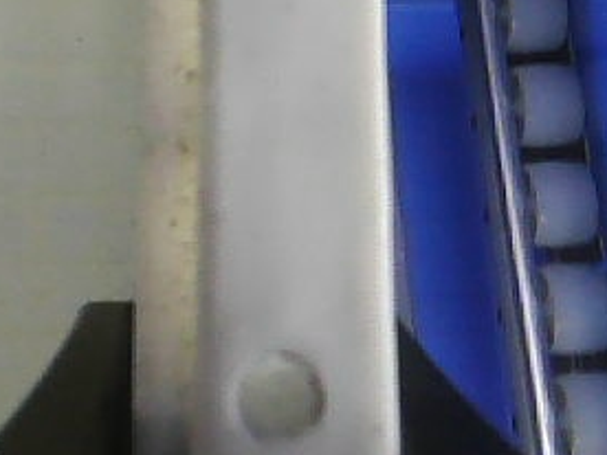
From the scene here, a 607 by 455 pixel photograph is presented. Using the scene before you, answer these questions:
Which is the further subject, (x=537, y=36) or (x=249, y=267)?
(x=537, y=36)

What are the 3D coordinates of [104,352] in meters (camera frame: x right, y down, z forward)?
(-0.019, 0.012, 0.103)

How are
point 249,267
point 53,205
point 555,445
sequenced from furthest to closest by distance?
point 555,445 → point 53,205 → point 249,267

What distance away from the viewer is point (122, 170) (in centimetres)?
29.7

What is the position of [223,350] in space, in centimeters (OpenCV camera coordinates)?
(-0.6, 0.9, 8.1)

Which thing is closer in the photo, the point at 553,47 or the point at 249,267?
the point at 249,267

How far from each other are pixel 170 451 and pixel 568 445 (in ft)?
1.059

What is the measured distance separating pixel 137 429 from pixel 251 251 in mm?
24

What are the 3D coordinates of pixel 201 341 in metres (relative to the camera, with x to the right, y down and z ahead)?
(-0.007, 0.008, 0.081)

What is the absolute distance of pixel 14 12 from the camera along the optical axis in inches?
11.74

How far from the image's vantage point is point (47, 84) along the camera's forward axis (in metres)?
0.297

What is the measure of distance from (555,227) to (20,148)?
0.200 metres

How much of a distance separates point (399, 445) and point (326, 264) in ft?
0.046

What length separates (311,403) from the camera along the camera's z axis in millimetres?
81

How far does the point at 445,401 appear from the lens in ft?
0.311

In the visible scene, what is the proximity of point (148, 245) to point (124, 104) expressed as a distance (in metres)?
0.204

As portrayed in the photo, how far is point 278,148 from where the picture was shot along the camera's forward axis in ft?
0.261

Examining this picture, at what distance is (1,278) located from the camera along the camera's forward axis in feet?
0.947

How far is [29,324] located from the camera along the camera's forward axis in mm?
287

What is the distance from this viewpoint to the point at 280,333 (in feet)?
0.264

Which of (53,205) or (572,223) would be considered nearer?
(53,205)

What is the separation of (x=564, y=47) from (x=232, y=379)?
36.2cm

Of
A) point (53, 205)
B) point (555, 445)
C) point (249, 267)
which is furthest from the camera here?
point (555, 445)
